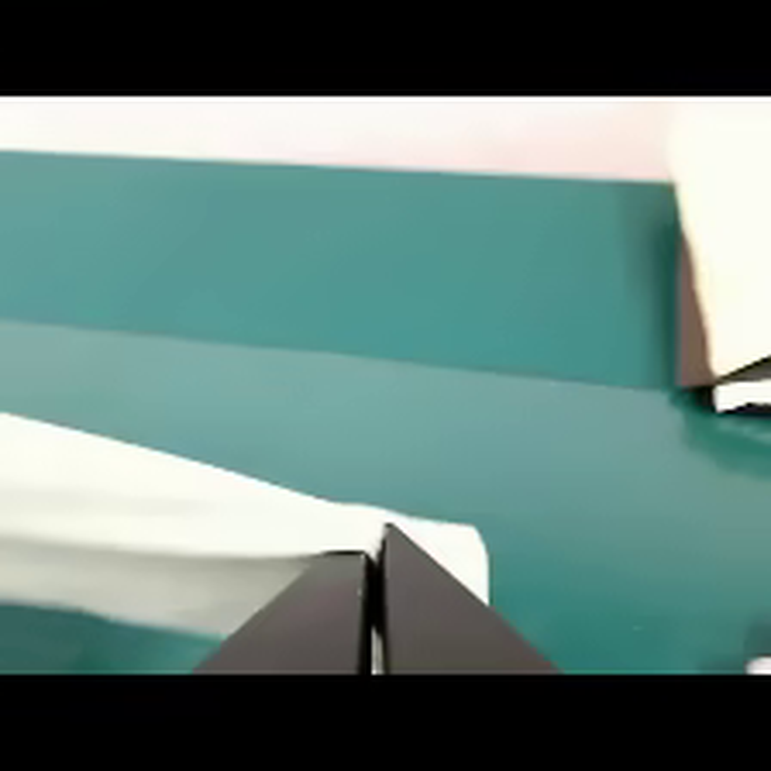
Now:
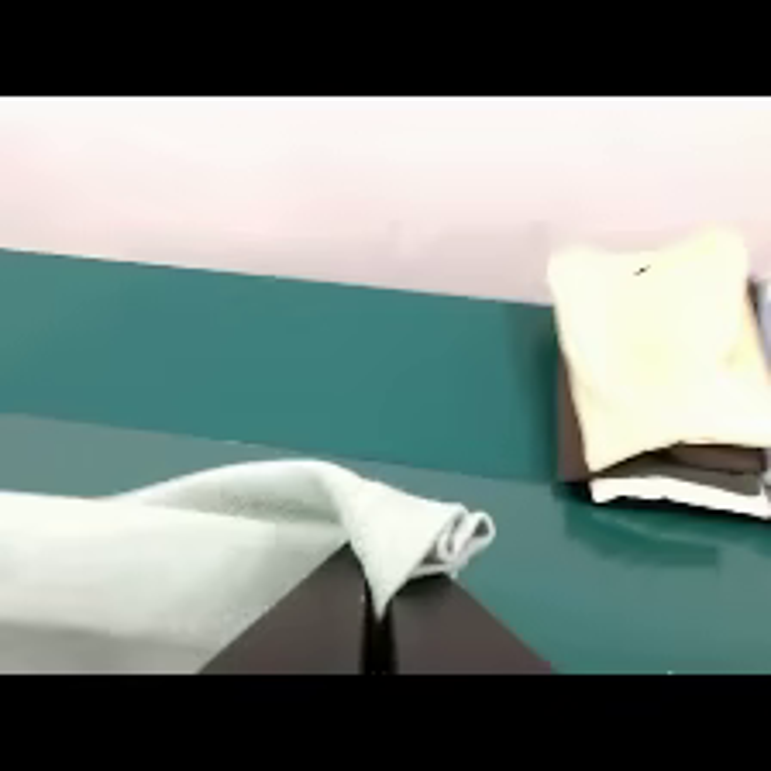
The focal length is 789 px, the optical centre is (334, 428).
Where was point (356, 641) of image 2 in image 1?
on the gripper
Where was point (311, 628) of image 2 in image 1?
on the gripper
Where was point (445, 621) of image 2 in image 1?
on the gripper
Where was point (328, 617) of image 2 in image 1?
on the gripper
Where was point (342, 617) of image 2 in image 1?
on the gripper
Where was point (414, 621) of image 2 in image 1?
on the gripper
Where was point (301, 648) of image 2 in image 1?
on the gripper
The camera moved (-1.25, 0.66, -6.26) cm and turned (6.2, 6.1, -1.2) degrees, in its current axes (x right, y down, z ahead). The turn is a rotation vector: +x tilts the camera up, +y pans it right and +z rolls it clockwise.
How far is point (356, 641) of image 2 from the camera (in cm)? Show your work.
In image 1: it moves with the camera, so can't triangulate
Estimated depth ~ 11.3 cm
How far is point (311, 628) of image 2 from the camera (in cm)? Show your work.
In image 1: it moves with the camera, so can't triangulate
Estimated depth ~ 11.6 cm
